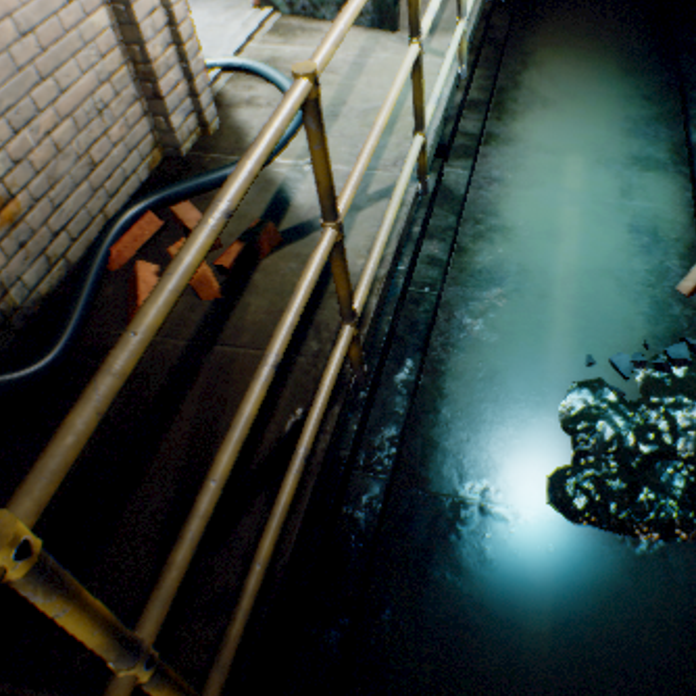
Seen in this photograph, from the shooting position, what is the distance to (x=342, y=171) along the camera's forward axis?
137 inches

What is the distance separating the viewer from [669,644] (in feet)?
9.04

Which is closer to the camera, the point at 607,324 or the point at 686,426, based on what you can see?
the point at 686,426

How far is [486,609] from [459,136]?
3.51m

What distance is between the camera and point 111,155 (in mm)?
3326

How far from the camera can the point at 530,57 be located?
19.8 ft

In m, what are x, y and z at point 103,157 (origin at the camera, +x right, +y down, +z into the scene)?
(-1.10, -0.90, 3.27)

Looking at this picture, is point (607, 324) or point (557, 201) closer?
point (607, 324)

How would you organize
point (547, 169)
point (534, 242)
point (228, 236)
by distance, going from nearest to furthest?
point (228, 236), point (534, 242), point (547, 169)

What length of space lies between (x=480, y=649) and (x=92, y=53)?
10.1ft

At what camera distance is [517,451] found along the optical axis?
343cm

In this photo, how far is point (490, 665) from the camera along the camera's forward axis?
2837 millimetres

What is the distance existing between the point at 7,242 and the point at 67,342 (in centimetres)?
47

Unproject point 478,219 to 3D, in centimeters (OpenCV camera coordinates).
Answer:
(94, -92, 461)

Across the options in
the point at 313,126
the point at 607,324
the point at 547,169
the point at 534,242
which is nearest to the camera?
the point at 313,126

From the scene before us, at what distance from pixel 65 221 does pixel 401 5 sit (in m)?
3.01

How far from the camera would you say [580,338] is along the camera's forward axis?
3.83 meters

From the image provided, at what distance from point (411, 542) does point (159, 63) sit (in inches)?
103

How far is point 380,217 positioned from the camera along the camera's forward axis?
3.22 metres

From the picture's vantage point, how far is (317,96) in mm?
1746

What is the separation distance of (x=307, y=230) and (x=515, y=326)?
4.85 ft

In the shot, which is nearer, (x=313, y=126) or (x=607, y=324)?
(x=313, y=126)

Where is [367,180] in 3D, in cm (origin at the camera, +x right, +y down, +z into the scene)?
(12, -87, 342)
